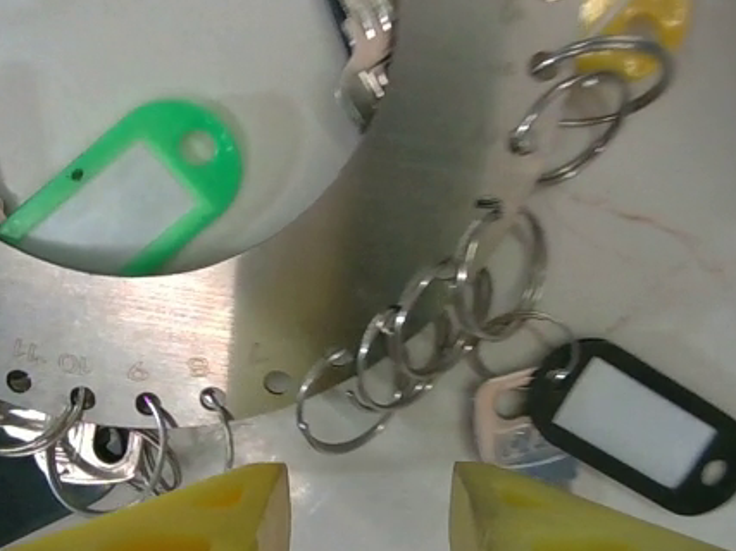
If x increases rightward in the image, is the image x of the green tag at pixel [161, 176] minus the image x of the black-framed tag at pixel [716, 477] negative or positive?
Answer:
negative
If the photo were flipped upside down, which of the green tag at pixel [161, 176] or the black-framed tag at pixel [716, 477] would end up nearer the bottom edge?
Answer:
the green tag
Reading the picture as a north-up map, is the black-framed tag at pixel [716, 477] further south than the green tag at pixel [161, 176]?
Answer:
yes
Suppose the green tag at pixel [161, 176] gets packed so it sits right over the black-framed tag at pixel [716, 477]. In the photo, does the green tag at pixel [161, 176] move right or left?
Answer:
right
